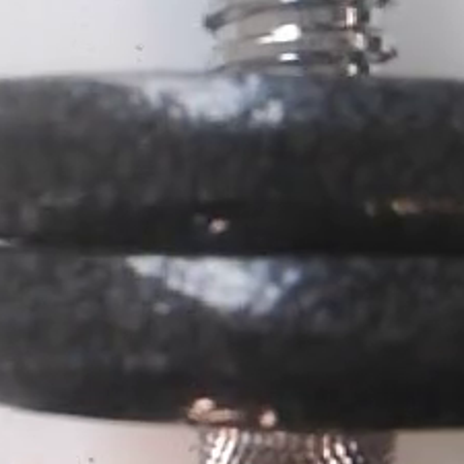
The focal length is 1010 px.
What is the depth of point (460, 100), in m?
0.084
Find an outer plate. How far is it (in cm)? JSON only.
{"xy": [240, 161], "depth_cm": 8.2}
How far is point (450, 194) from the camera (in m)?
0.083
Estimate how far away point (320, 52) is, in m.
0.104
